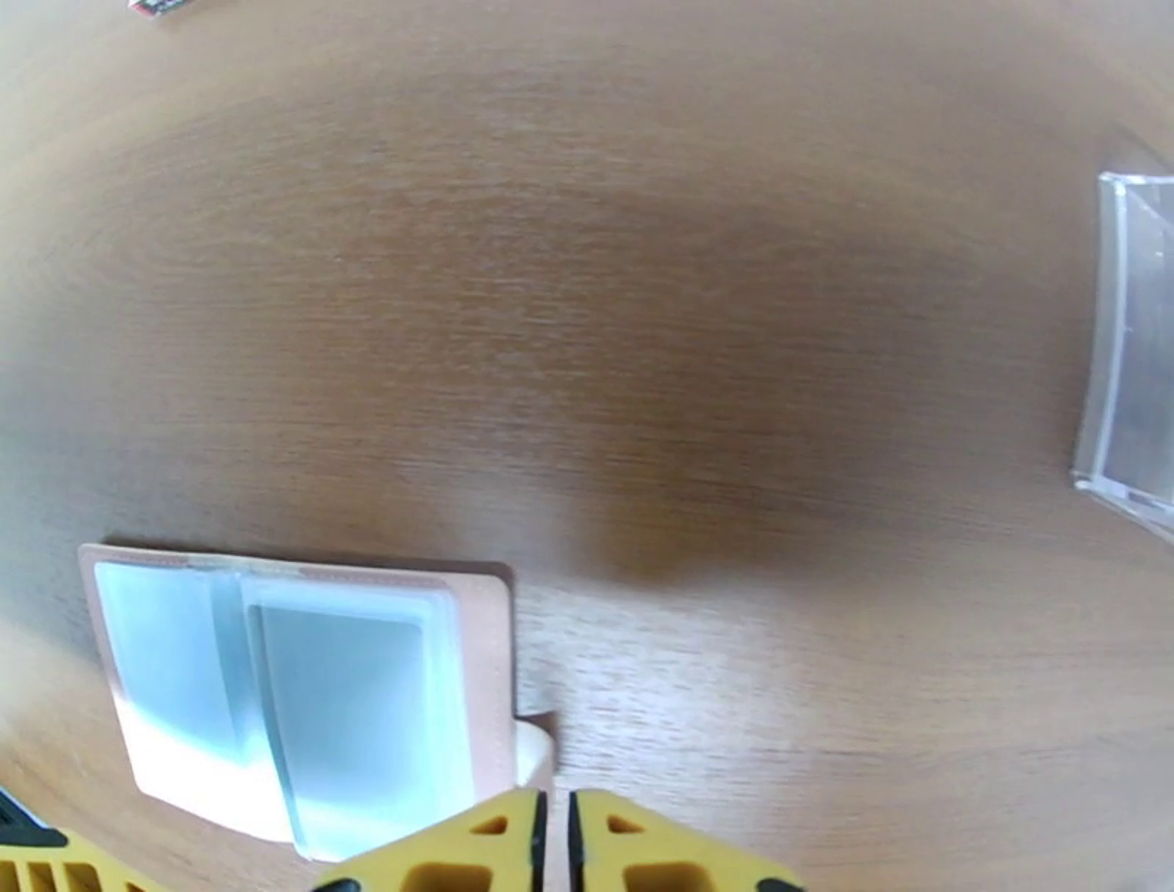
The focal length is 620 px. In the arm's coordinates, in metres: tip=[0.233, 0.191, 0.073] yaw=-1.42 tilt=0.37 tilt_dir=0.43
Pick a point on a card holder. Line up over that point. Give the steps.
Card holder: at (486, 662)
Spot straight below the gripper: (611, 650)
Error right in the image ≈ -0.032 m
Error up in the image ≈ -0.002 m
Image right, in the arm's axes = (cos(yaw), sin(yaw)) = (cos(-1.42), sin(-1.42)) = (0.150, -0.989)
Image up, in the arm's axes = (-sin(yaw), cos(yaw)) = (0.989, 0.150)
Move = error right · image right + error up · image up = -0.032 · (0.150, -0.989) + (-0.002) · (0.989, 0.150) = (-0.007, 0.031) m
New position = tip + move = (0.233, 0.191) + (-0.007, 0.031) = (0.226, 0.222) m
Length of the move = √((-0.007)² + 0.031²) = 0.032 m
Lined up before the move (within 0.02 m)? 0.032 ≥ 0.02, so no
